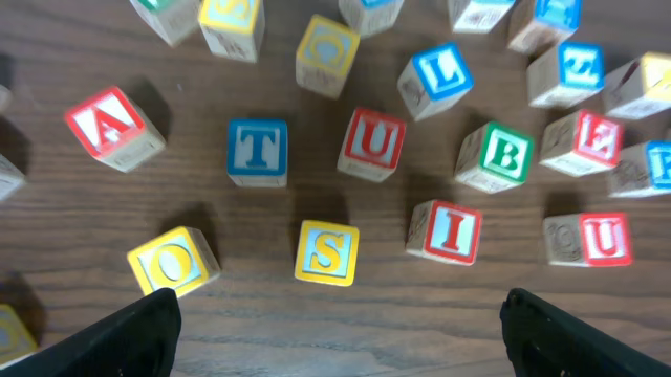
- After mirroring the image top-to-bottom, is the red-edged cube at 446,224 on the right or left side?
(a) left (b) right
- (b) right
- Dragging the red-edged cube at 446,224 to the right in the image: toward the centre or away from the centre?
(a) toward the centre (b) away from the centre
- (b) away from the centre
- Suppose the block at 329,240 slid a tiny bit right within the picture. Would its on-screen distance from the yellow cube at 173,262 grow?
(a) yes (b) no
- (a) yes
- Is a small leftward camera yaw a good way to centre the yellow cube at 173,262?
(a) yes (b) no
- (a) yes
